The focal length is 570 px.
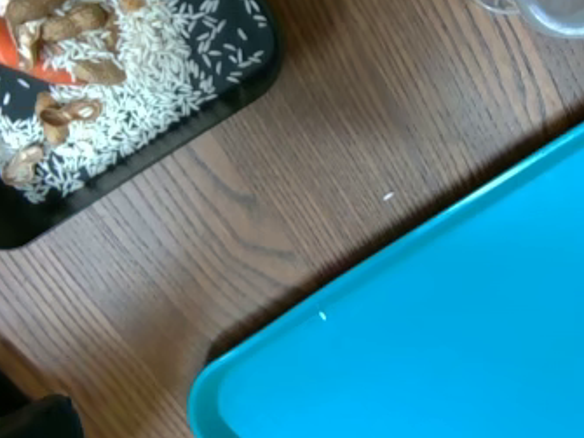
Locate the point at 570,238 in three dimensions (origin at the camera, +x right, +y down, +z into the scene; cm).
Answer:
(15.3, 1.1, 29.5)

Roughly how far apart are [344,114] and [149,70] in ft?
0.32

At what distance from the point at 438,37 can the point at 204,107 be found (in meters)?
0.12

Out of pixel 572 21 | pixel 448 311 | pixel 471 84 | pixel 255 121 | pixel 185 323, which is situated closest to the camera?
pixel 572 21

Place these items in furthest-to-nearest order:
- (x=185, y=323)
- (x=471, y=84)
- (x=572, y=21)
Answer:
(x=185, y=323) > (x=471, y=84) > (x=572, y=21)

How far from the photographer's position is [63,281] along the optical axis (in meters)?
0.34

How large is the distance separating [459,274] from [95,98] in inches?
8.42

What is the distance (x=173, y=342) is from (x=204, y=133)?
0.430 feet

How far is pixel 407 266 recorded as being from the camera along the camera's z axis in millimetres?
313

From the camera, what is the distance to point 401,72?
0.916 feet

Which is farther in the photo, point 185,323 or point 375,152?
point 185,323

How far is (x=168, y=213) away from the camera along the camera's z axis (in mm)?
321

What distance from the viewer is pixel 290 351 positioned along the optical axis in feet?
1.12

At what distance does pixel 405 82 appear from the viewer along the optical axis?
281 millimetres

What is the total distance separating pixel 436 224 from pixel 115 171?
0.569 ft

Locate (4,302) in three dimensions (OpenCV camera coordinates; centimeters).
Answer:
(-16.9, 5.0, 35.3)

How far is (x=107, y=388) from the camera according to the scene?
367 millimetres

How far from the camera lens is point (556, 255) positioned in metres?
0.30

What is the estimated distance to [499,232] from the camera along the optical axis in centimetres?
29.9

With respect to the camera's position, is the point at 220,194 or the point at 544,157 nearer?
the point at 544,157

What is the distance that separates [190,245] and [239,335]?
0.06 meters

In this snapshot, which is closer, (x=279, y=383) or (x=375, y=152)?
(x=375, y=152)

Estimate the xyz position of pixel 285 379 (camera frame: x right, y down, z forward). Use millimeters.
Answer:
(-4, 98, 348)
